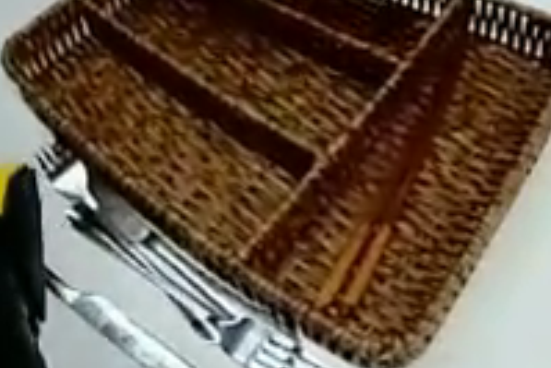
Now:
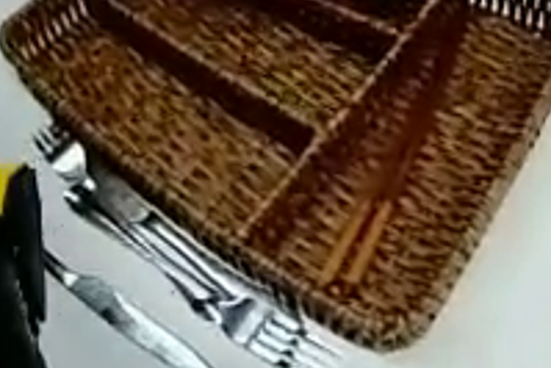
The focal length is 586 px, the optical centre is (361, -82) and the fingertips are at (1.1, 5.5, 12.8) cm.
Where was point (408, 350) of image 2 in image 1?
out of view
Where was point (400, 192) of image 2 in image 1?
[397, 216]
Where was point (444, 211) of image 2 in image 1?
[440, 235]
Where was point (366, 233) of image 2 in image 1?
[364, 257]
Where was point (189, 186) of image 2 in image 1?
[190, 207]
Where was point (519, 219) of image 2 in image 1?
[514, 245]
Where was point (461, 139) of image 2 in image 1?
[457, 165]
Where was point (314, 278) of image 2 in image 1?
[312, 299]
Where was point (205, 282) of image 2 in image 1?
[204, 301]
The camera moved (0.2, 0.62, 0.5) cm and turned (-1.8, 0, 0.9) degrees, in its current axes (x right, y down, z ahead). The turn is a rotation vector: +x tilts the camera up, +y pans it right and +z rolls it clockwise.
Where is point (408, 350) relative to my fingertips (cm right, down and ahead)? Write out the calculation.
Same point in image 1: out of view, so can't triangulate
Depth by eye ≈ 24.8 cm
Right of the camera ≈ 2.5 cm
Down from the camera ≈ 22.9 cm
From the fingertips = (right, down, depth) − fingertips = (2.5, 22.9, 24.8) − (1.1, 5.5, 12.8) = (1.4, 17.4, 12.0) cm
Is that point where the fingertips would close? no
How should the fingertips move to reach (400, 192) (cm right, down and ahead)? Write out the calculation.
Same point in image 1: (397, 216)
Lens distortion: too large to triangulate
Depth by eye ≈ 31.7 cm
Right of the camera ≈ 2.2 cm
Down from the camera ≈ 16.1 cm
From the fingertips = (right, down, depth) − fingertips = (2.2, 16.1, 31.7) − (1.1, 5.5, 12.8) = (1.1, 10.6, 18.9) cm
Is that point where the fingertips would close? no
